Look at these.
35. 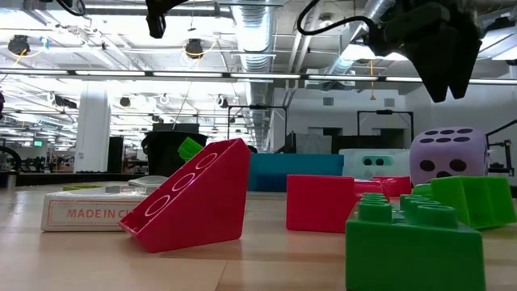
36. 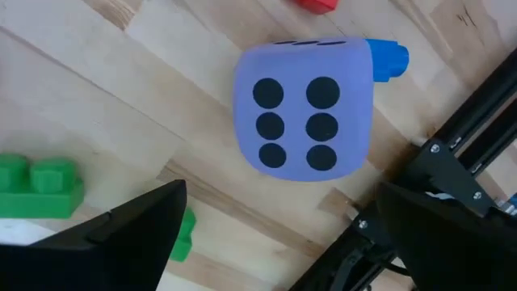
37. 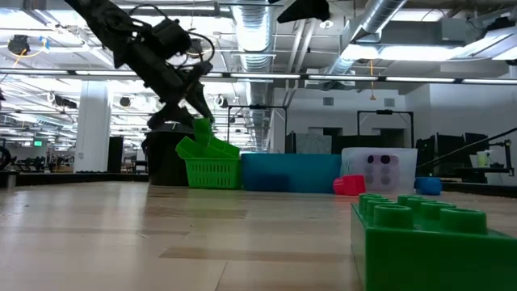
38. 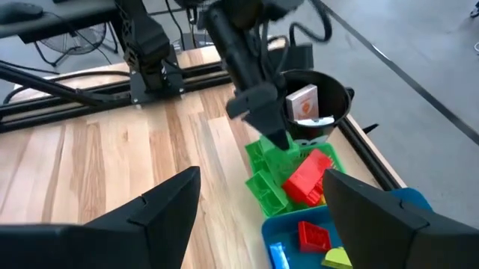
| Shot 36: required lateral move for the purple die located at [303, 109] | Right. |
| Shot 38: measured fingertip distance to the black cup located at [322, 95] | 16.6 inches. |
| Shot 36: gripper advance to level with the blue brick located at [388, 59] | 4.8 inches. |
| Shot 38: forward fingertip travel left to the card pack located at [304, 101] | 15.0 inches. |
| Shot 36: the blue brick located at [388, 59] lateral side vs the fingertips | Right. |
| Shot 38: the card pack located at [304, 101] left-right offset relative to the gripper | Right: 4.6 inches. |
